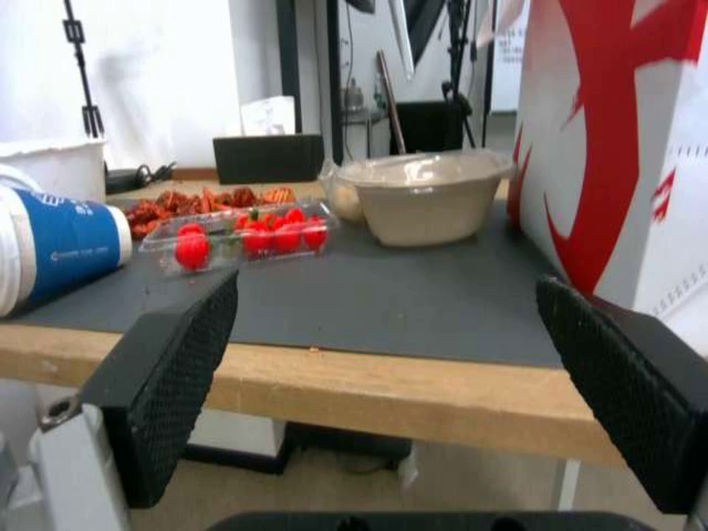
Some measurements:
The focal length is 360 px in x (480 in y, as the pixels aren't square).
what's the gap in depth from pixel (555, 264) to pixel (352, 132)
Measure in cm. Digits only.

148.5

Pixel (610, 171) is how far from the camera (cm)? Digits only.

24.0

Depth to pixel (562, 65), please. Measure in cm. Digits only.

29.8

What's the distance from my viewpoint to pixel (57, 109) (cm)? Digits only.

96.8

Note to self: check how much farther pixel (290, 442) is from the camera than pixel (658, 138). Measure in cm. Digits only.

103.7

